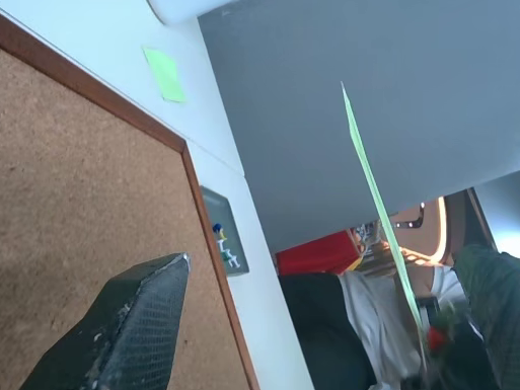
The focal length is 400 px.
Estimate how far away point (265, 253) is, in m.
0.797
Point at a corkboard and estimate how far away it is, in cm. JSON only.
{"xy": [77, 197], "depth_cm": 19.9}
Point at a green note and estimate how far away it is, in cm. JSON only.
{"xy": [163, 65], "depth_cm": 48.3}
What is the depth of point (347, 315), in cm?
96.2
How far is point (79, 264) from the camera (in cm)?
18.2
